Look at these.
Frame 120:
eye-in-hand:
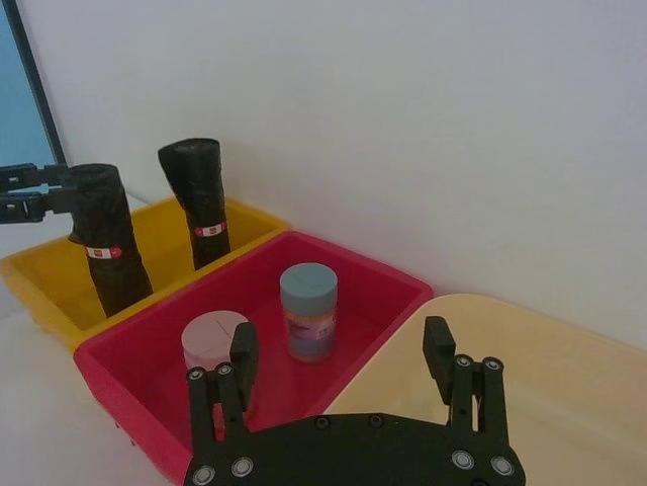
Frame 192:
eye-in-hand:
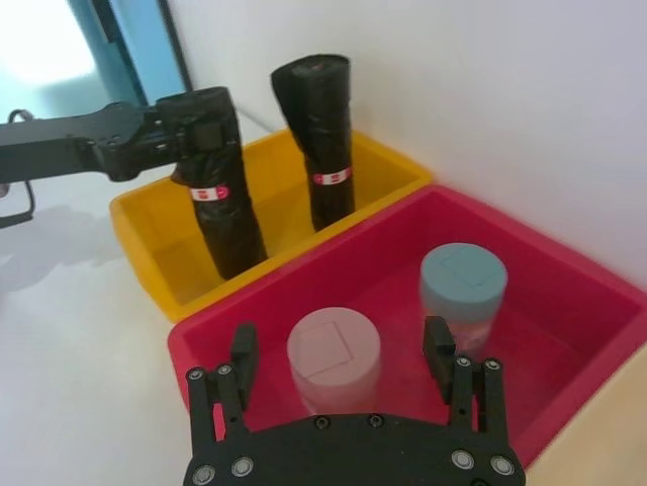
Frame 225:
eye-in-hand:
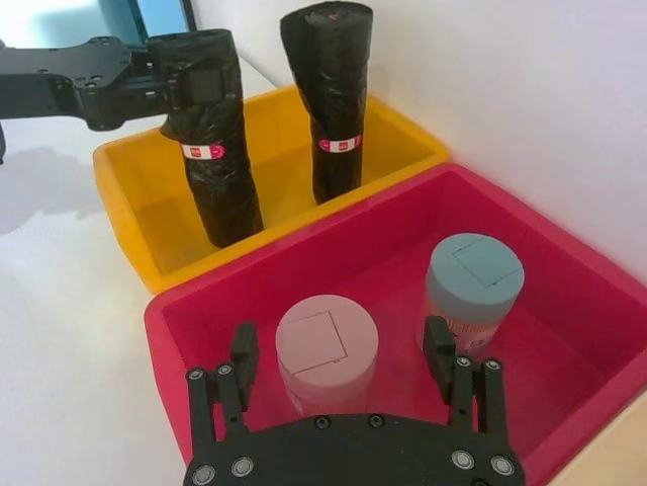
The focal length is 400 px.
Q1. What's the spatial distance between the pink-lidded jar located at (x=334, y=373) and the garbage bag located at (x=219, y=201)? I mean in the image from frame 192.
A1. approximately 16.7cm

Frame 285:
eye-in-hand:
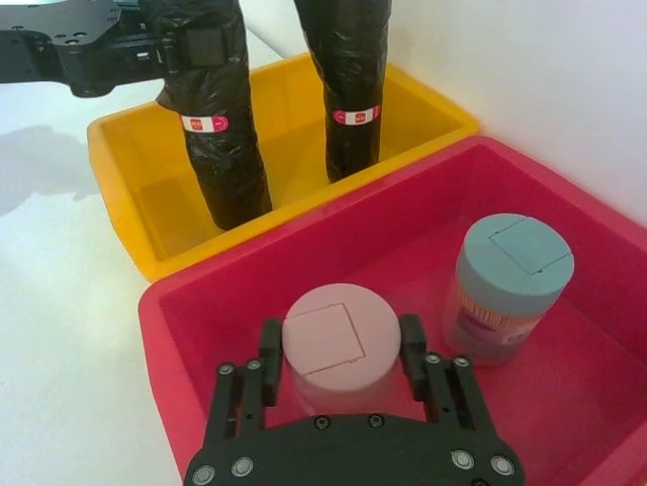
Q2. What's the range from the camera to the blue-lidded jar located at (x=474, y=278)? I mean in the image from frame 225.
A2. approximately 20.4cm

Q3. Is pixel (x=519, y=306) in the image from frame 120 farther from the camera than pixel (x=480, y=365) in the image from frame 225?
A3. yes

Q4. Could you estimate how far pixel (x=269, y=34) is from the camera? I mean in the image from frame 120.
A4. approximately 36.5cm

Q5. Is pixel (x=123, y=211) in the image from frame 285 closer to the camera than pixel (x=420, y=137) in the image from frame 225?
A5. yes

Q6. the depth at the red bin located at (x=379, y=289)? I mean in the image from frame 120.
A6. approximately 37.5cm

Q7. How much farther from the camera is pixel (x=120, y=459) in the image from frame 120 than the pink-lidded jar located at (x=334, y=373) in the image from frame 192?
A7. 9.2cm

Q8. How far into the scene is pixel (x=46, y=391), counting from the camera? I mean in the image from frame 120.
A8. approximately 33.3cm

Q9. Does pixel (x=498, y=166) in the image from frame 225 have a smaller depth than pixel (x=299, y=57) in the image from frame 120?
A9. yes

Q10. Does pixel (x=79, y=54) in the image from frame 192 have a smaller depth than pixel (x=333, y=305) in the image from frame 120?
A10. no

